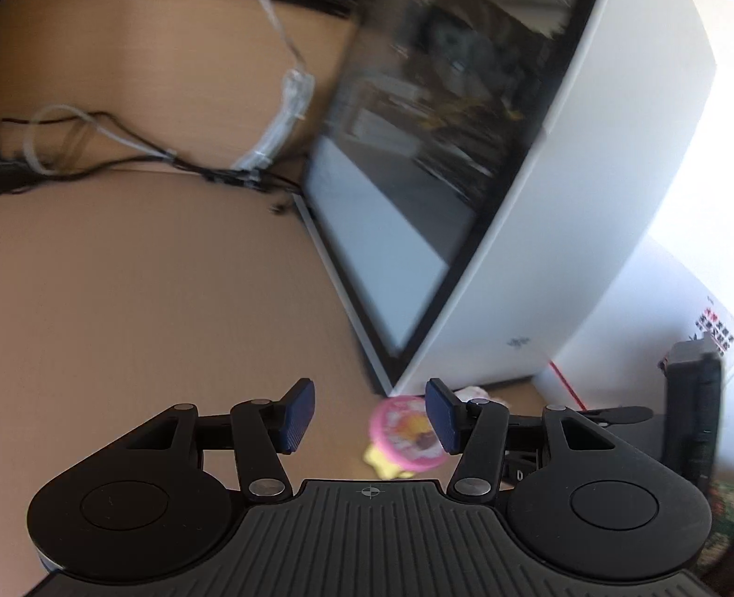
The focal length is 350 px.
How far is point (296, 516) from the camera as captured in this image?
52 millimetres

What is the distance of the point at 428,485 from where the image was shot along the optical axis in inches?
2.40

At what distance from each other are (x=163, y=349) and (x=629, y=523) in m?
0.296

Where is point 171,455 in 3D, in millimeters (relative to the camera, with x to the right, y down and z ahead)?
(-44, 35, 64)

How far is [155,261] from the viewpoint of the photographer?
316 millimetres

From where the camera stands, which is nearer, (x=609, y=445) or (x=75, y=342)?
(x=609, y=445)

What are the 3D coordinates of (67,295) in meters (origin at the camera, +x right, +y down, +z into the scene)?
(-0.278, -0.005, 0.237)

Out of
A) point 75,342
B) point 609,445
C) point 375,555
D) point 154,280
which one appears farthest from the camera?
point 154,280

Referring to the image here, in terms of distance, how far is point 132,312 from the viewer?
25.9cm

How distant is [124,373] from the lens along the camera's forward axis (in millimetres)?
216

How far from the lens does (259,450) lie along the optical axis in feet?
0.240

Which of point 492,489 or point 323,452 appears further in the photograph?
point 323,452

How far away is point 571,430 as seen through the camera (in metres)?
0.077

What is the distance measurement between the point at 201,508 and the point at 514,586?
0.055 meters

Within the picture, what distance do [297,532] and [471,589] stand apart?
0.030 meters

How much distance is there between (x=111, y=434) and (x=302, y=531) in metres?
0.215

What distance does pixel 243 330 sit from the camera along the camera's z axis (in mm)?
294

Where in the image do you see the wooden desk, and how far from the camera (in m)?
[158,297], 0.285 m
